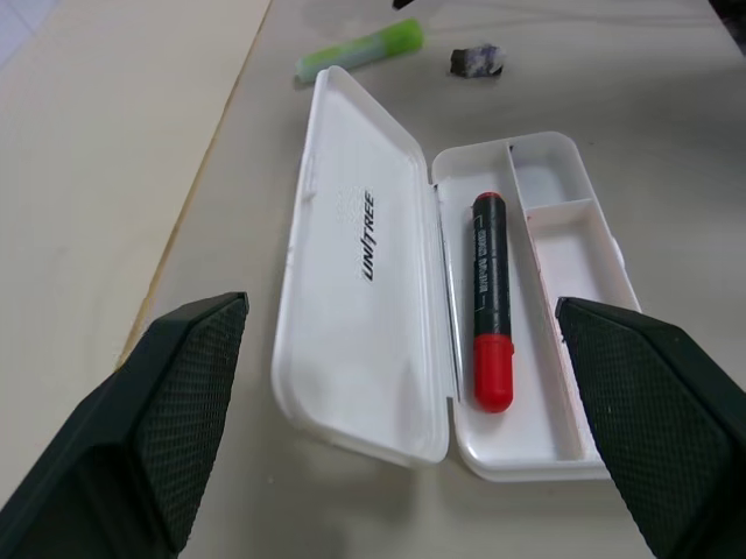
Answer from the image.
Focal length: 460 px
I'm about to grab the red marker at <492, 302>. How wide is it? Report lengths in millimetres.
16 mm
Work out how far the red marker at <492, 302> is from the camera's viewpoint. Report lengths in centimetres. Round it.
21 cm
